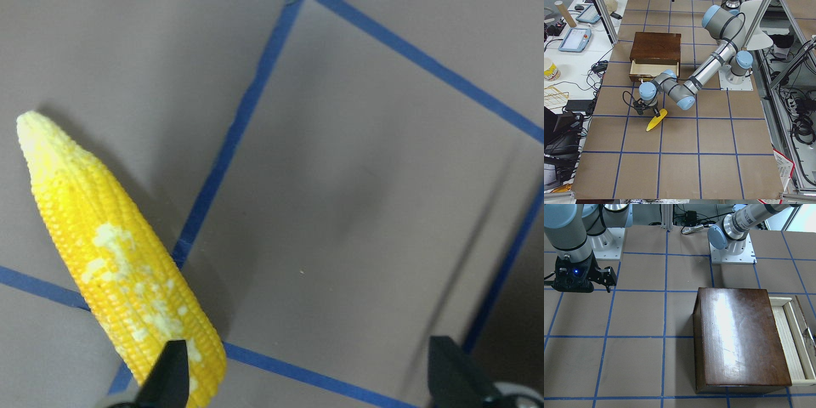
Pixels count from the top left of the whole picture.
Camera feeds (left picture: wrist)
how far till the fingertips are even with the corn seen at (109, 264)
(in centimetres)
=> ~5.2cm
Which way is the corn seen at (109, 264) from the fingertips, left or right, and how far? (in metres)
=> 0.101m to the left
